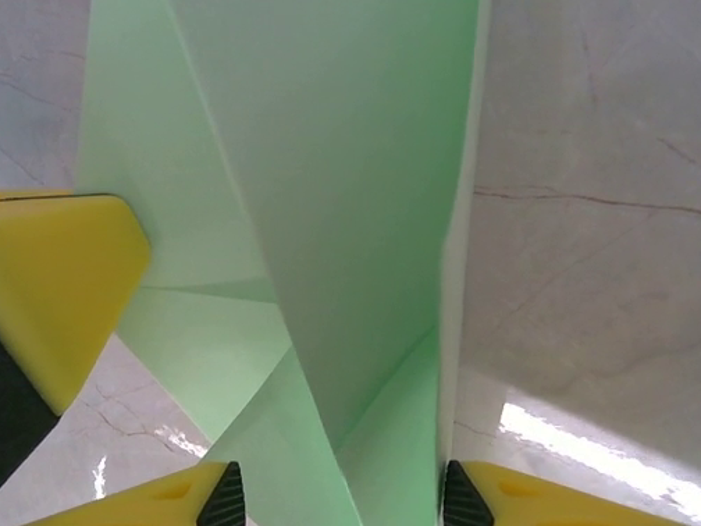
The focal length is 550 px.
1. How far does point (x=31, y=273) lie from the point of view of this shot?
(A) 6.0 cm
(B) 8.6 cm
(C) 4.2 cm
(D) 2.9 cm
B
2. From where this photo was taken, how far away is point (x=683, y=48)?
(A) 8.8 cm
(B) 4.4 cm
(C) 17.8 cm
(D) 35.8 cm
A
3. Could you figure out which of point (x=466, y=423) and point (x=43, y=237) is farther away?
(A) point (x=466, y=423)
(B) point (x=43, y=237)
A
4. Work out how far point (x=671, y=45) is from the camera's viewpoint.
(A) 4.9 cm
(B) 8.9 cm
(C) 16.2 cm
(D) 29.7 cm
B
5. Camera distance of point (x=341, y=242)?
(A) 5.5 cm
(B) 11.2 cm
B
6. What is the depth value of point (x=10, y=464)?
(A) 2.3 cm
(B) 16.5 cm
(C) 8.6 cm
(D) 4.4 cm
C
